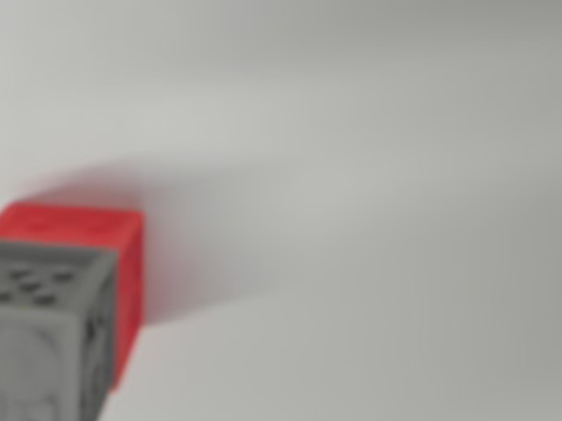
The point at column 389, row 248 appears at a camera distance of thirty-four centimetres.
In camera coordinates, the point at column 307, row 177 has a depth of thirty-three centimetres.
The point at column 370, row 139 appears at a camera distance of thirty-three centimetres.
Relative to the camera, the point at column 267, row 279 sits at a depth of thirty-four centimetres.
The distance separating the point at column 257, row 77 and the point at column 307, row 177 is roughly four centimetres.
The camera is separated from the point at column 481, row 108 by thirty-two centimetres.
